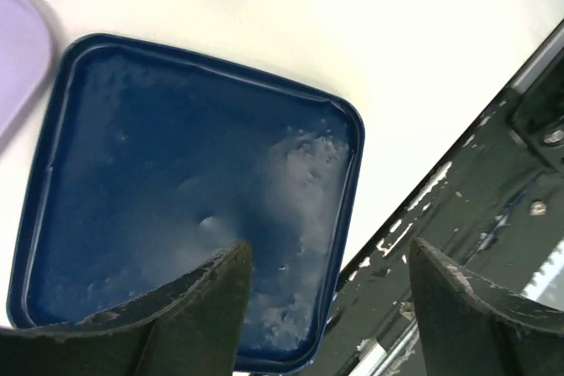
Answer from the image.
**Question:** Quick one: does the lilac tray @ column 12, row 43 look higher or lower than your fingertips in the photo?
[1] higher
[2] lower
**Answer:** [1] higher

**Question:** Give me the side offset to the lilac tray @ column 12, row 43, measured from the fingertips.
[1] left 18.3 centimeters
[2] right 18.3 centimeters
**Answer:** [1] left 18.3 centimeters

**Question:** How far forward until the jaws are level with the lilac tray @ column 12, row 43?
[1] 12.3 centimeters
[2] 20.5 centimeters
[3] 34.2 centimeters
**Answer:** [1] 12.3 centimeters

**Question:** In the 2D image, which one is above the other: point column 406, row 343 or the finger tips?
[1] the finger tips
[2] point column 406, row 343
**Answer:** [1] the finger tips

